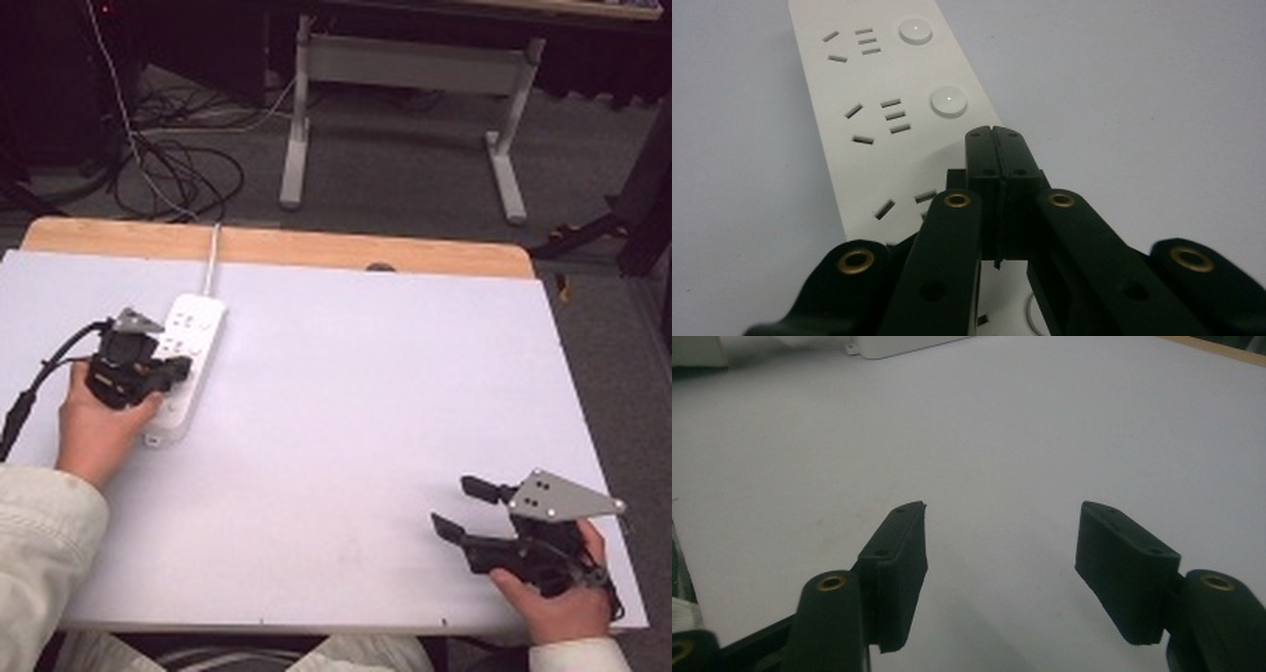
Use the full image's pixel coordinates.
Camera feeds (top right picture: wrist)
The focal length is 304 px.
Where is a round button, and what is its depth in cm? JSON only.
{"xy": [948, 101], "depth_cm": 12.1}
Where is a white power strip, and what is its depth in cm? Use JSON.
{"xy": [875, 106], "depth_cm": 11.7}
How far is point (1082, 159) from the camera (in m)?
0.158
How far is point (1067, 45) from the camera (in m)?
0.198
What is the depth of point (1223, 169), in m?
0.167
